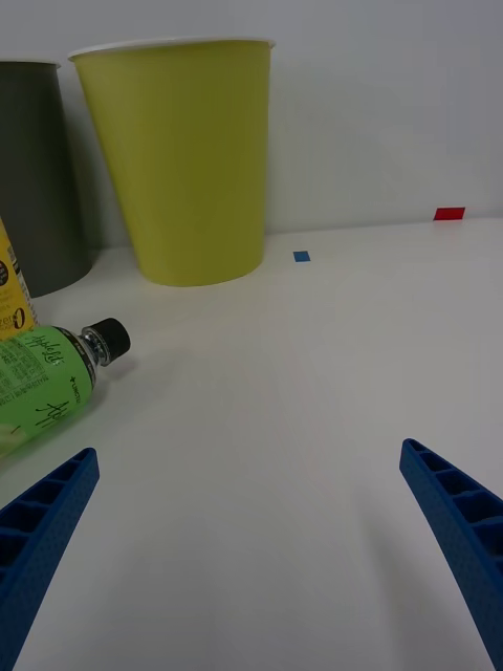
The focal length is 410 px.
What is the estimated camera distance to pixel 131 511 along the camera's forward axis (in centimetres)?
21.8

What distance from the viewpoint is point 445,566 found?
18.2 cm

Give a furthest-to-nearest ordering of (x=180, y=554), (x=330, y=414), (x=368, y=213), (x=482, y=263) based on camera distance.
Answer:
(x=368, y=213) → (x=482, y=263) → (x=330, y=414) → (x=180, y=554)

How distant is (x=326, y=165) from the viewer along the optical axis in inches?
22.45

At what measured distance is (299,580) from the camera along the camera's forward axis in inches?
7.14

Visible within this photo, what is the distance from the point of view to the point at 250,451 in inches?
9.80

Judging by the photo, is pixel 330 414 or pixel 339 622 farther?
pixel 330 414

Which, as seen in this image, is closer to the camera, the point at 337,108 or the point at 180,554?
the point at 180,554

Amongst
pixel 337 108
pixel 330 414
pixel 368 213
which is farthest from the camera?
pixel 368 213

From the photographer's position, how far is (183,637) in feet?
0.540

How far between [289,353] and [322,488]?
13.3 cm

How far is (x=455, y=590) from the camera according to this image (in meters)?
0.173

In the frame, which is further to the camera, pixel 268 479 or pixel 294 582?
pixel 268 479

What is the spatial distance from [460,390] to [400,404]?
0.150ft

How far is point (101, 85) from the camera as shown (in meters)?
0.363

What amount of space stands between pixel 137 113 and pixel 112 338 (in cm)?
21.0

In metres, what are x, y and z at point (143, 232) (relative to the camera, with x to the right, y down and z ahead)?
(-0.116, -0.113, 0.446)

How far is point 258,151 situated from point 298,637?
1.339 feet

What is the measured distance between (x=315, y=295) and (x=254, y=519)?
0.866 feet

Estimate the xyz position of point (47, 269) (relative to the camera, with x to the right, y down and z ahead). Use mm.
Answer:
(-232, -76, 469)

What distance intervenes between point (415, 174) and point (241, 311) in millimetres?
366

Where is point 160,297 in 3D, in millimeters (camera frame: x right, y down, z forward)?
(-97, -43, 449)

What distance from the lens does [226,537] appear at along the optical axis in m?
0.201
